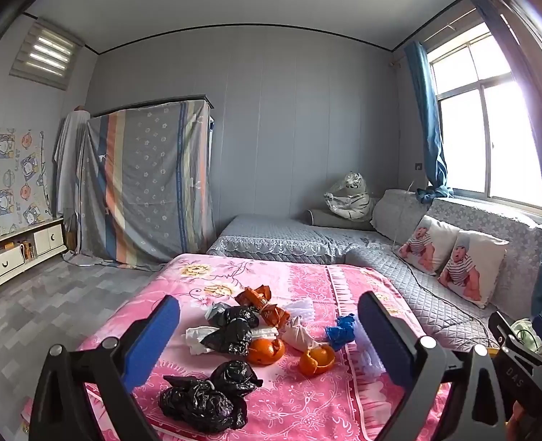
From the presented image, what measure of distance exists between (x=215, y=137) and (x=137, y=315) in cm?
229.2

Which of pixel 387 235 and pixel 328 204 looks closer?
pixel 387 235

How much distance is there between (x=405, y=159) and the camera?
2314 mm

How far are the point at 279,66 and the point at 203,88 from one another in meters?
0.938

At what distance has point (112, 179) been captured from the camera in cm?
184.5

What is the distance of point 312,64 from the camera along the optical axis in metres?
2.234

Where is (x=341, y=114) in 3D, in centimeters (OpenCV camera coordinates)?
(83.9, -127.9, 235.2)

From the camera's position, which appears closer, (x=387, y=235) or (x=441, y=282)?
(x=441, y=282)

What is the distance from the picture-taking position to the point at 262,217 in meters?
2.395

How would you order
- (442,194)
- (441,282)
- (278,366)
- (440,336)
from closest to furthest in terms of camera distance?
(278,366)
(440,336)
(441,282)
(442,194)

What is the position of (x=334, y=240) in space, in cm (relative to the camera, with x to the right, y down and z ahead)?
(50.0, 15.2, 168.5)

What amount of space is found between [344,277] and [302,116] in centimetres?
217.4

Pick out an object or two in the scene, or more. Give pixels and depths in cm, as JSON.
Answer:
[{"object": "pink floral cloth", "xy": [304, 403], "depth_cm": 23.5}, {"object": "orange wrapper", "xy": [257, 302], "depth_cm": 42.9}]

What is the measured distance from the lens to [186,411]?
0.170 m

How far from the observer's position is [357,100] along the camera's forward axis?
7.621 ft

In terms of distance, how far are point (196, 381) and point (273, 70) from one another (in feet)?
9.374

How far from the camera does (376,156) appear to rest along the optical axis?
2.446m

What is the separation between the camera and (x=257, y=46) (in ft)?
7.116
